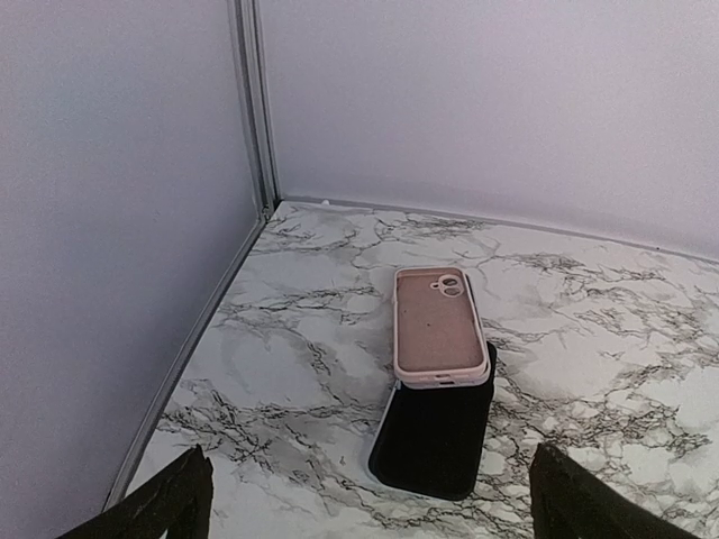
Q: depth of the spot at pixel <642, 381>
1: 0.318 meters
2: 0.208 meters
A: 1
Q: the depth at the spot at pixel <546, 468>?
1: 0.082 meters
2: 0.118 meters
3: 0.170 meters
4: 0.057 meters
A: 1
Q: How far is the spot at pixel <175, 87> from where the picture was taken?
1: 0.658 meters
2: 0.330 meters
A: 2
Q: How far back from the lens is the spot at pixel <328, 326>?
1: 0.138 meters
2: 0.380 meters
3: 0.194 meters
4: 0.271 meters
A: 2
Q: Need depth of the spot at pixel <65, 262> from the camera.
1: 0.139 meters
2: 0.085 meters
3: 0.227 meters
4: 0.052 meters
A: 3
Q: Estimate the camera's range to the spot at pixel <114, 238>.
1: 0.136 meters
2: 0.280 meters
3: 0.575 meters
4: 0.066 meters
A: 2
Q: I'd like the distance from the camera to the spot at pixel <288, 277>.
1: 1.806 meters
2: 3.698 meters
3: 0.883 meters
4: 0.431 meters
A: 4
